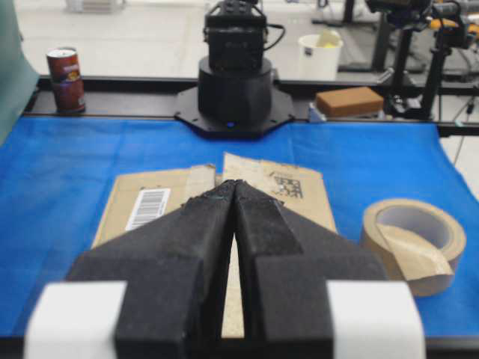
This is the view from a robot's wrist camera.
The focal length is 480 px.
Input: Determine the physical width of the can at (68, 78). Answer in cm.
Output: 5.2 cm
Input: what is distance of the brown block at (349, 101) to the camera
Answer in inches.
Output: 32.4 in
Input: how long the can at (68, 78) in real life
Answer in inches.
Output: 4.5 in
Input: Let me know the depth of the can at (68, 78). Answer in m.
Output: 0.828 m
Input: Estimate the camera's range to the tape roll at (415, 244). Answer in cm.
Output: 10.1 cm
